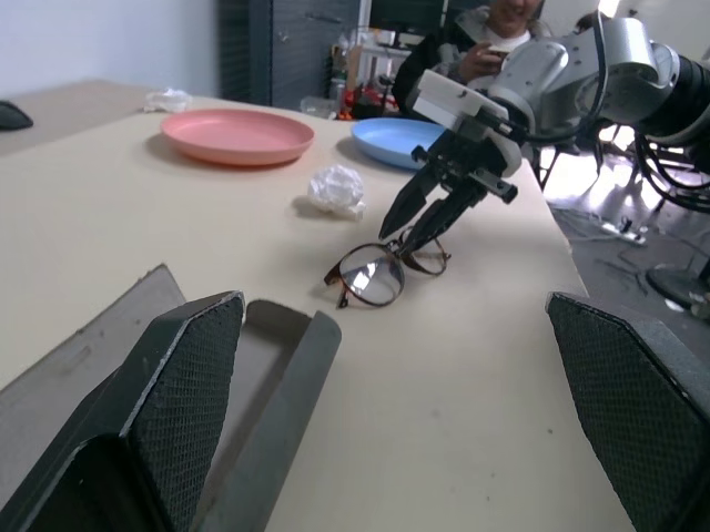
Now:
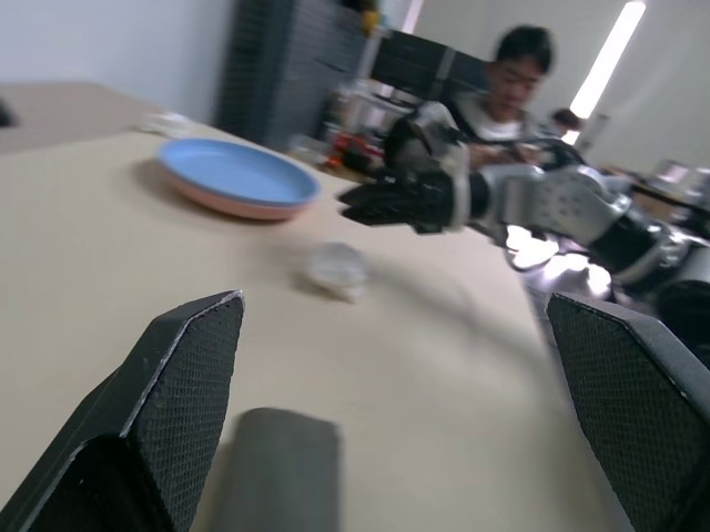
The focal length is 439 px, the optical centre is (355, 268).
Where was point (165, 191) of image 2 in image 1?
[173, 156]
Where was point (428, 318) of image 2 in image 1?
hidden
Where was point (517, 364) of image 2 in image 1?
[531, 252]
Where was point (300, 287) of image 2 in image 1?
[305, 215]
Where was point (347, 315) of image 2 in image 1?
[354, 231]
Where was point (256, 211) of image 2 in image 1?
[258, 157]
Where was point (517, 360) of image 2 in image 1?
[532, 249]
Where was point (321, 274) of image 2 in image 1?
[323, 198]
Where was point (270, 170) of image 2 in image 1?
[271, 123]
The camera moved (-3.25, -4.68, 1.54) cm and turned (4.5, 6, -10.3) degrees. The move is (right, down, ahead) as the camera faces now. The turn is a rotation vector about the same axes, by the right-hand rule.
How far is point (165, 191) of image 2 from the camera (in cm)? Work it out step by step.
Same point in image 1: (173, 156)
Lens distortion: small
Corrected for the turn = (173, 156) rotated by (-4.5, -6, 10.3) degrees = (142, 152)
Shift in y = 152 − 191 = -39 px
Pixels from centre = 152 − 268 = -116 px
Depth = (focal length × move down − pixels from centre × move ahead) / shift = (439 × (-4.68) − (-116) × 1.54) / (-39) = (-2054.52 − (-178.64)) / (-39) = -1875.88 / (-39) = 48.1 cm
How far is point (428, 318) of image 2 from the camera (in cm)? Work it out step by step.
Same point in image 1: hidden, so can't triangulate
Estimated depth ≈ 42.7 cm
